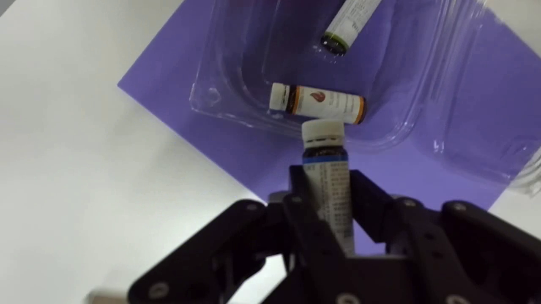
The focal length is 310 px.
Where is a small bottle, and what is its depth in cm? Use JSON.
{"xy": [325, 135], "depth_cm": 16.2}
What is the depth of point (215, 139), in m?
0.272
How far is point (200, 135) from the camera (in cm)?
27.1
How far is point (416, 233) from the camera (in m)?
0.098
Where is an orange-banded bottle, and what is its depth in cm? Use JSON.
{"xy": [327, 103], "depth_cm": 24.8}
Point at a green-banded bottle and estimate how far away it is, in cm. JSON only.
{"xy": [351, 23], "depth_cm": 24.9}
